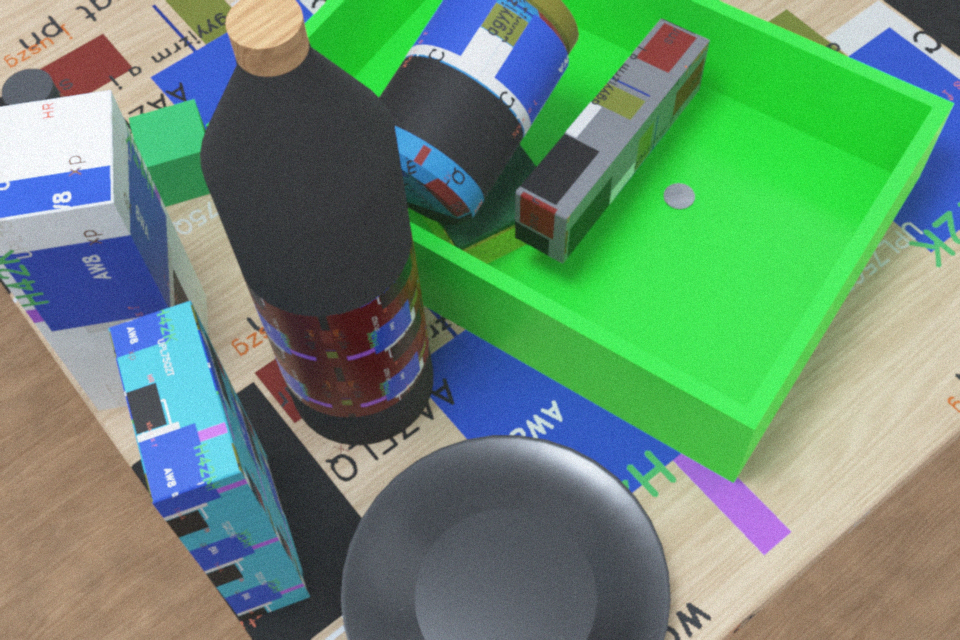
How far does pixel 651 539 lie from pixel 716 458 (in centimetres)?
6.3

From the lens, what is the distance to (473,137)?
67.9cm

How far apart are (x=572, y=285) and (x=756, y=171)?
15.3cm

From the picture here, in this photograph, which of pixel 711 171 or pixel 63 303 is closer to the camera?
pixel 63 303

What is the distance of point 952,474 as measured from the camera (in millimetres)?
1675

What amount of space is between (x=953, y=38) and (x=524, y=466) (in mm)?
454

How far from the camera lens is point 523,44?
68.8 centimetres

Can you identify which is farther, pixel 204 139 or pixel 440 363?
pixel 440 363

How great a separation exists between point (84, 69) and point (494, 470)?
439mm

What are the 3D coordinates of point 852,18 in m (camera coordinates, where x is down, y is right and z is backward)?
(-0.219, 0.270, -0.865)

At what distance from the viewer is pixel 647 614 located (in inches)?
25.15

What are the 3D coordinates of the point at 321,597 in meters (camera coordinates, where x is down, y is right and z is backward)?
(0.155, -0.089, -0.668)

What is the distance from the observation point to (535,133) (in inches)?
32.29

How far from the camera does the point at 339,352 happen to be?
61.1 cm

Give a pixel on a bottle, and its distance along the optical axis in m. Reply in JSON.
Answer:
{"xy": [320, 228], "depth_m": 0.515}

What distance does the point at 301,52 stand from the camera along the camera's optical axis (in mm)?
470

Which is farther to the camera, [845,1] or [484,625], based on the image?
[845,1]

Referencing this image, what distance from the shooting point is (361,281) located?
0.562m

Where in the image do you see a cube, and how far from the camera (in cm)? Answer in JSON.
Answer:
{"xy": [172, 150], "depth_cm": 77.2}
